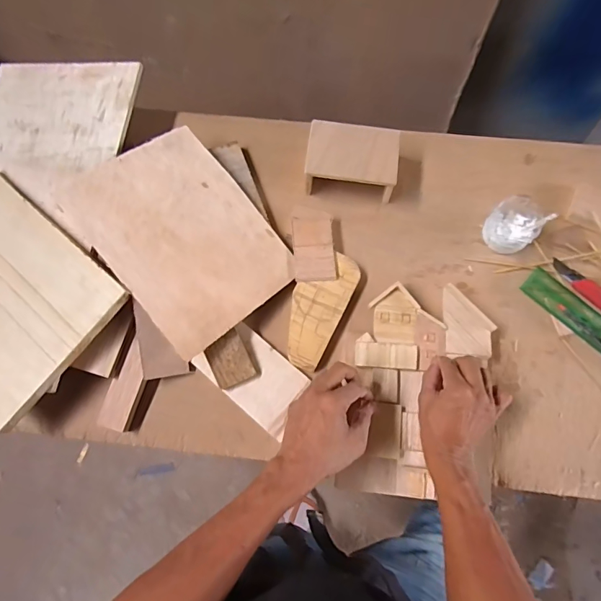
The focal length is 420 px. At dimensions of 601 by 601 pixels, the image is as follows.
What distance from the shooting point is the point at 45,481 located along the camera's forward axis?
124.9 cm

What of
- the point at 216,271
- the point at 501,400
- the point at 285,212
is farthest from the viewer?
the point at 285,212

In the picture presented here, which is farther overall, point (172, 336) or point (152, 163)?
point (152, 163)

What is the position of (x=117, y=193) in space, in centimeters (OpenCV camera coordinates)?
(-24.8, -14.5, 56.8)

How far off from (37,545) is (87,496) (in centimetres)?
17.9

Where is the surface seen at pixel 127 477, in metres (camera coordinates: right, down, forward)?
(-0.517, 0.528, 1.249)

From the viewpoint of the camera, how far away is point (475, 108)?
0.941 m

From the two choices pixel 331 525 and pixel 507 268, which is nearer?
pixel 507 268

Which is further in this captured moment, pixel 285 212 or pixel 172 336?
pixel 285 212

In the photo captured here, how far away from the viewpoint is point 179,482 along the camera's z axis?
1.268 meters

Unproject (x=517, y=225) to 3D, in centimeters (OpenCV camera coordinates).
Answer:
(32.1, -11.0, 62.0)

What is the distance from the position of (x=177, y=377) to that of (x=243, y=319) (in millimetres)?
126

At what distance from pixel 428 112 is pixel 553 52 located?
0.266 meters

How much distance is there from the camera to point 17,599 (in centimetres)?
116.4

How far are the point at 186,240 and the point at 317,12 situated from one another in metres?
0.509

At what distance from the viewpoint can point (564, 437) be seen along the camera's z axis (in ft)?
1.814

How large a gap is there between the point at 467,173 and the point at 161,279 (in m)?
0.494

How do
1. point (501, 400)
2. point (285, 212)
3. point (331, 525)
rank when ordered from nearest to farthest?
point (501, 400) < point (285, 212) < point (331, 525)

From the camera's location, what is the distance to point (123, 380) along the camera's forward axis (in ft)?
1.839

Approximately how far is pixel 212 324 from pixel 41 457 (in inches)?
42.01

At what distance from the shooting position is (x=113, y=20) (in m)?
0.884

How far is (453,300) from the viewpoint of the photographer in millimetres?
576

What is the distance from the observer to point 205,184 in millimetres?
603
